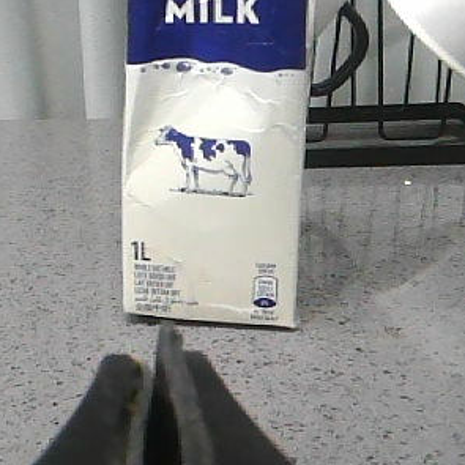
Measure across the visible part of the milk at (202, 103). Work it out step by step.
Physical size ≈ 6.9 cm
Edge pixels: (127, 103), (306, 105)
Size in pixels = sqrt((306 - 127)^2 + (105 - 103)^2) = 179 px
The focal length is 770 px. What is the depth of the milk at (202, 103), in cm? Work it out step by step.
Depth = focal length * physical size / size in pixels = 770 * 6.9 / 179 = 29.7 cm
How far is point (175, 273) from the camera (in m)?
0.33
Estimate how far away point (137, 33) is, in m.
0.29
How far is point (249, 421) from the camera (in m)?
0.09
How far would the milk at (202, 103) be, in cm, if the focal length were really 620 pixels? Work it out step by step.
Depth = focal length * physical size / size in pixels = 620 * 6.9 / 179 = 23.9 cm
